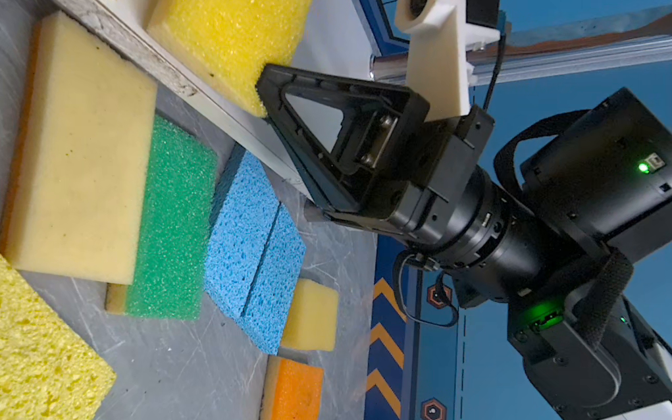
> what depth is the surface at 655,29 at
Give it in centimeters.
About 47.0 centimeters from the camera.
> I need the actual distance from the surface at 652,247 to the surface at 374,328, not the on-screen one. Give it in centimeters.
I get 66.4 centimeters.
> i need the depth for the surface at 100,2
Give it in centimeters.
Around 16.7 centimeters.
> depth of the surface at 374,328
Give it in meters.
0.891 meters, roughly.
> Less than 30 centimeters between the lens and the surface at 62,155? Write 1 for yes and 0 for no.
1
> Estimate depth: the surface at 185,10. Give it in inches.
Maybe 7.3 inches.
